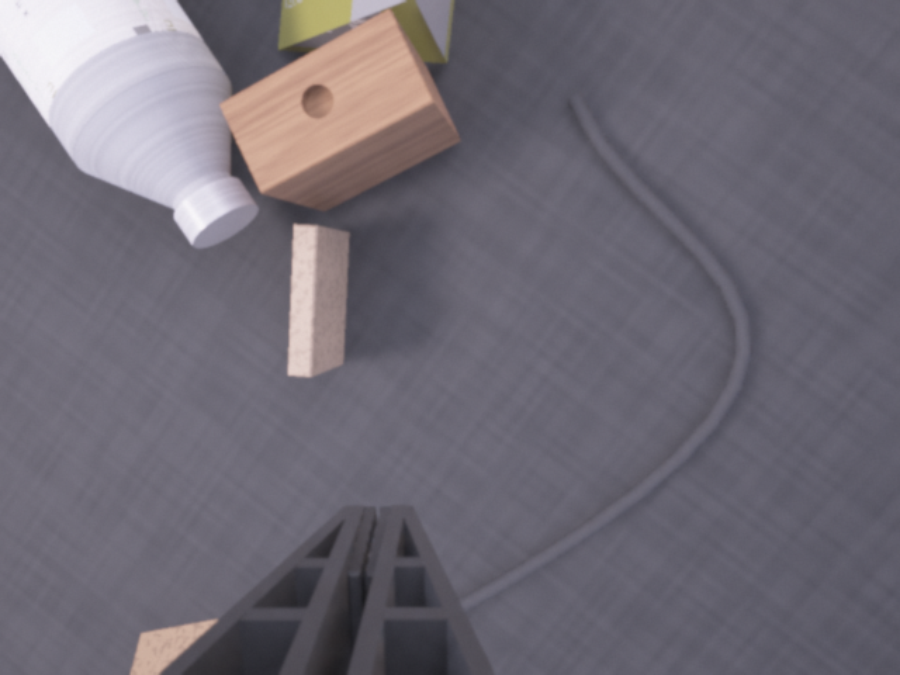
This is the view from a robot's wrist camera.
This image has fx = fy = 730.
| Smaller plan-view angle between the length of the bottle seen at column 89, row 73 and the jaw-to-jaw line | 56 deg |
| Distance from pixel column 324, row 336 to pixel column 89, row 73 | 13 centimetres |
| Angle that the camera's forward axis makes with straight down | 10 deg |
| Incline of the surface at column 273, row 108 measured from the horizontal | 0 deg |
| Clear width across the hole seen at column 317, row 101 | 1 centimetre |
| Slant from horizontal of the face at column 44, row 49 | 13 deg |
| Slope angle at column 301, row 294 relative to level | 0 deg |
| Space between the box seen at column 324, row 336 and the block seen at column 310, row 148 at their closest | 1 centimetre |
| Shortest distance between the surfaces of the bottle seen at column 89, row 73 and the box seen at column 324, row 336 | 2 centimetres |
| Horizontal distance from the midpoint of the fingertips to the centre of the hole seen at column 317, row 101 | 12 centimetres |
